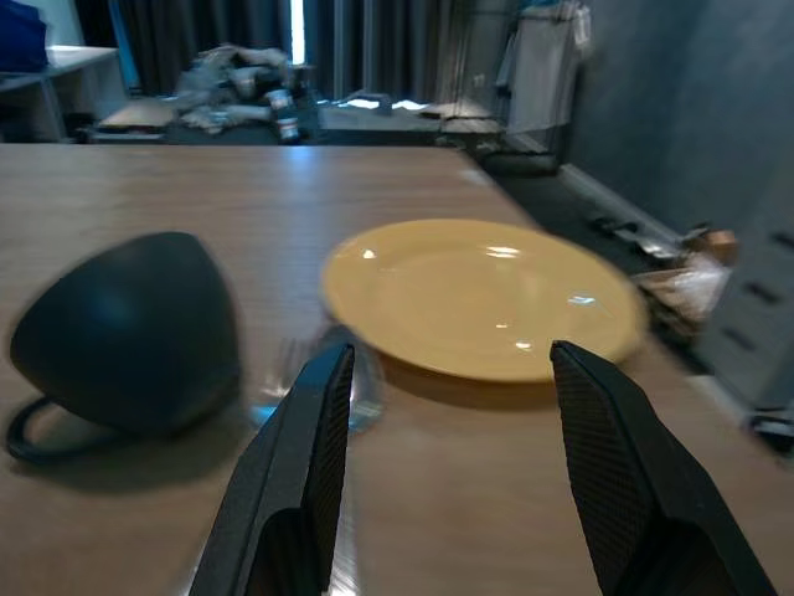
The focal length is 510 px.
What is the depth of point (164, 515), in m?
0.195
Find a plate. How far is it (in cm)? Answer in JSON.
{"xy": [483, 292], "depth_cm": 34.5}
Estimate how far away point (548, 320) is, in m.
0.312
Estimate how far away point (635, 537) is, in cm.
7.1
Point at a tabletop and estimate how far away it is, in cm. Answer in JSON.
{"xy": [36, 430], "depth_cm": 22.9}
